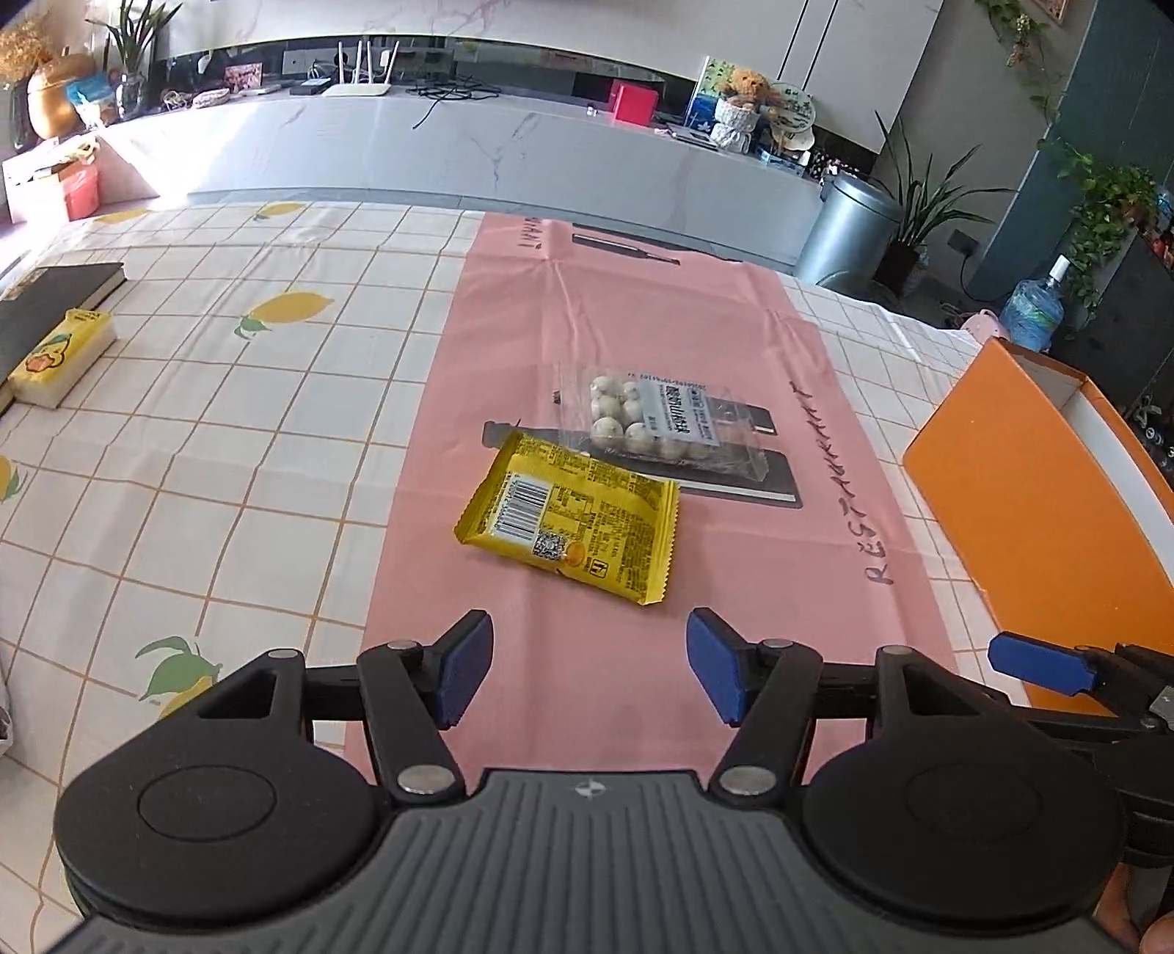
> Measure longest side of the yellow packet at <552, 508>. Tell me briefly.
Roughly 8.6 cm at its longest.
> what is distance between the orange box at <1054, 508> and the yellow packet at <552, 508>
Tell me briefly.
Estimated: 27.6 cm.
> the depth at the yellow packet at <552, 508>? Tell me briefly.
About 22.5 cm from the camera.
